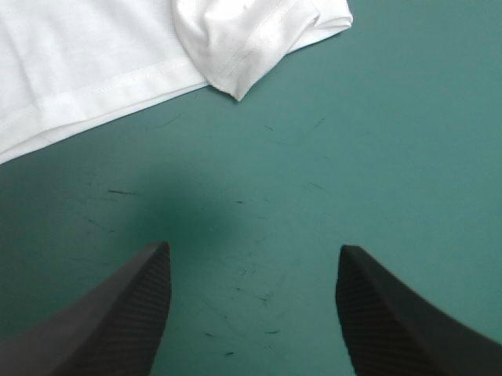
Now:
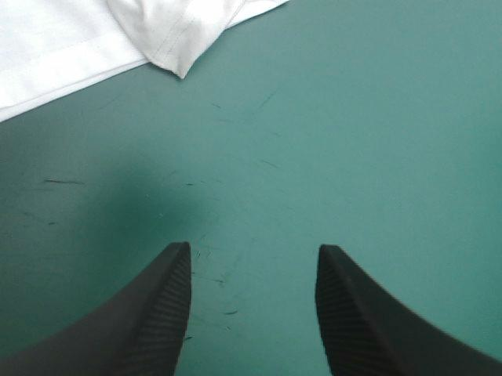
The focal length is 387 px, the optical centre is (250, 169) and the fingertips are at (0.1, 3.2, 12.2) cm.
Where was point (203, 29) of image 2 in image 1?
[263, 56]
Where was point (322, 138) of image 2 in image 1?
[370, 163]
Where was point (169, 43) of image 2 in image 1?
[230, 68]
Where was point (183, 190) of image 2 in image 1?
[233, 207]
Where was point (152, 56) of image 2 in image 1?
[213, 80]
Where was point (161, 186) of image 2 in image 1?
[212, 201]
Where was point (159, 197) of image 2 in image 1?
[210, 212]
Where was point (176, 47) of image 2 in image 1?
[236, 72]
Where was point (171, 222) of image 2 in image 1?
[220, 237]
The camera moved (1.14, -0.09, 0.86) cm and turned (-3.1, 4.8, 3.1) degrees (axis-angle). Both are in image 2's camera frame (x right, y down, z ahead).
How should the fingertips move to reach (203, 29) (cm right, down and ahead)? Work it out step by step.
Match in image 1: (263, 56)
Lens distortion: small
Corrected for the turn = (263, 56) rotated by (3.1, -4.8, -3.1) degrees = (224, 33)
Shift in x = 224 - 203 = 21 px
Pixels from centre = 224 - 250 = -26 px
Depth = (focal length * move right - pixels from centre * move ahead) / shift = (387 * 1.14 - (-26) * 0.86) / 21 = (441.18 - (-22.36)) / 21 = 463.54 / 21 = 22.1 cm
Right of the camera = (x - centre x) * depth / focal length = (203 - 250) * 22.1 / 387 = -2.7 cm
Down from the camera = (y - centre y) * depth / focal length = (29 - 169) * 22.1 / 387 = -8.0 cm
Offset = (right, down, depth) - fingertips = (-2.7, -8.0, 22.1) - (0.1, 3.2, 12.2) = (-2.8, -11.2, 9.9) cm
Is that point where the fingertips would close? no
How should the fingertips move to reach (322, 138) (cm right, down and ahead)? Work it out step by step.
Match in image 1: (370, 163)
Lens distortion: small
Corrected for the turn = (370, 163) rotated by (3.1, -4.8, -3.1) degrees = (335, 137)
Shift in x = 335 - 322 = 13 px
Pixels from centre = 335 - 250 = 85 px
Depth = (focal length * move right - pixels from centre * move ahead) / shift = (387 * 1.14 - 85 * 0.86) / 13 = (441.18 - 73.1) / 13 = 368.08 / 13 = 28.3 cm
Right of the camera = (x - centre x) * depth / focal length = (322 - 250) * 28.3 / 387 = 5.3 cm
Down from the camera = (y - centre y) * depth / focal length = (138 - 169) * 28.3 / 387 = -2.3 cm
Offset = (right, down, depth) - fingertips = (5.3, -2.3, 28.3) - (0.1, 3.2, 12.2) = (5.2, -5.5, 16.1) cm
Is that point where the fingertips would close? no
